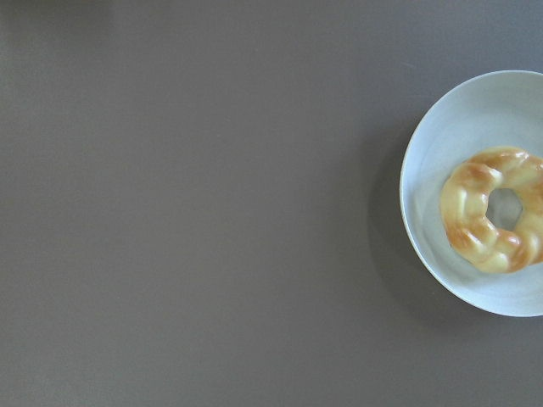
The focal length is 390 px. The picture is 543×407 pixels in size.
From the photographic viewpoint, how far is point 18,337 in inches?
12.40

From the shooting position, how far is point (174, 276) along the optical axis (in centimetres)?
32.3

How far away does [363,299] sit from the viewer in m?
0.33

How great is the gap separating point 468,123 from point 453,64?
0.05 m

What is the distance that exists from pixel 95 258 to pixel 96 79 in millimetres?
148

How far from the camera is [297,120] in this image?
0.34 meters

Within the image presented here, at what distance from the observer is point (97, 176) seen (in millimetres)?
324

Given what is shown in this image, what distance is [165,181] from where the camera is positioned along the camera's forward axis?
0.33 m

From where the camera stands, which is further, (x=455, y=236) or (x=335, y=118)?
(x=335, y=118)

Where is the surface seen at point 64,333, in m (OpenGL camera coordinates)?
(-0.166, -0.103, -0.317)

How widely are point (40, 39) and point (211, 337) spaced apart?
28.5 centimetres

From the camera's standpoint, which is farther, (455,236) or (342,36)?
(342,36)

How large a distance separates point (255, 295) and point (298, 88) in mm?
179

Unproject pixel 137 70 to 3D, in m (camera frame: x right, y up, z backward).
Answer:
(-0.113, 0.113, -0.330)

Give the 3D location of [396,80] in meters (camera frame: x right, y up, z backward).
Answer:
(0.108, 0.109, -0.343)

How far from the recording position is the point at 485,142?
34.1cm

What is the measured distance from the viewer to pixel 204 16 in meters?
0.34

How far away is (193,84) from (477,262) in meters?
0.27

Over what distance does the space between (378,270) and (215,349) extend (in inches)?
5.91

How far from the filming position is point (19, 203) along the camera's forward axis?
321mm

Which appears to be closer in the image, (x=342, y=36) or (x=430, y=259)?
(x=430, y=259)
